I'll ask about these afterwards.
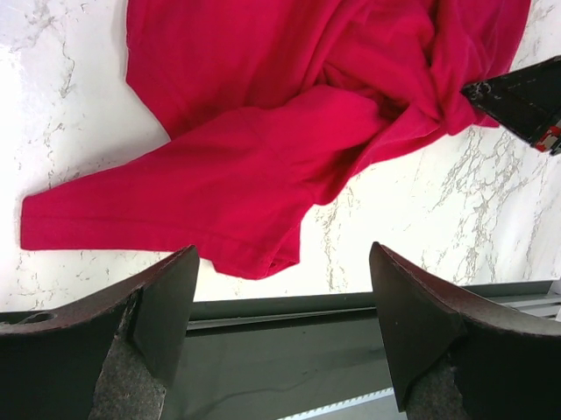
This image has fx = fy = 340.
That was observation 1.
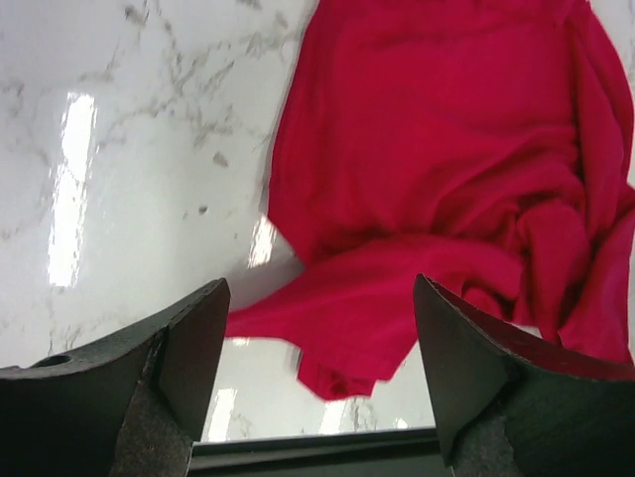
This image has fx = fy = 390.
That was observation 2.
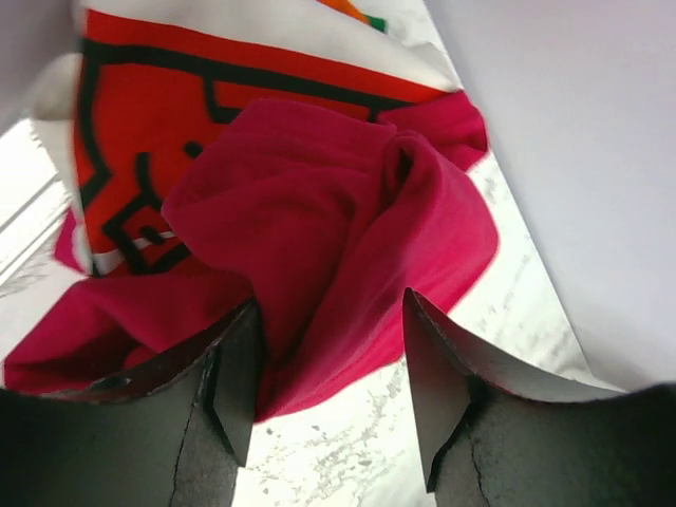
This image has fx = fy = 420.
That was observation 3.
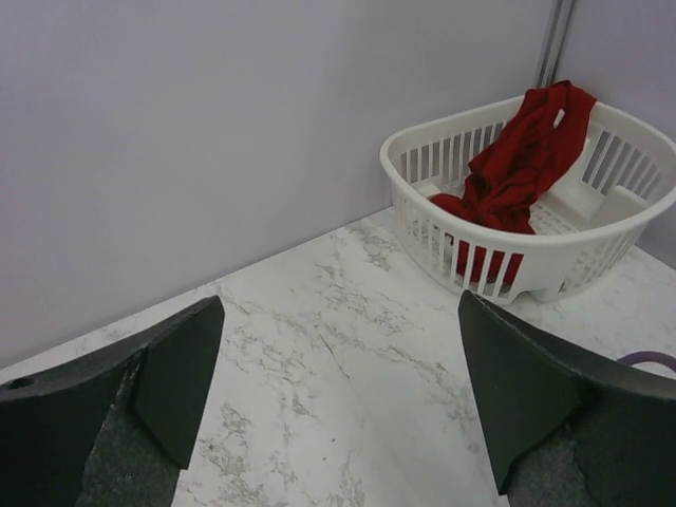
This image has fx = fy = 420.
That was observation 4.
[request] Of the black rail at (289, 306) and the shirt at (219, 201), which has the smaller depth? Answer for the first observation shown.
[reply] The shirt.
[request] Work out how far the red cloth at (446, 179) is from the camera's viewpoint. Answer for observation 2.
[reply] 29.6 centimeters.
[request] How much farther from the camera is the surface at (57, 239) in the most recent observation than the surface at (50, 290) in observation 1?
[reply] 30.2 centimeters.
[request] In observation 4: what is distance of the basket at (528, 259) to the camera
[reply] 50.5 centimeters.
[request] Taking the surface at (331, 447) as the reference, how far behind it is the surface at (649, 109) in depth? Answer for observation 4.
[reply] 15.1 centimeters.
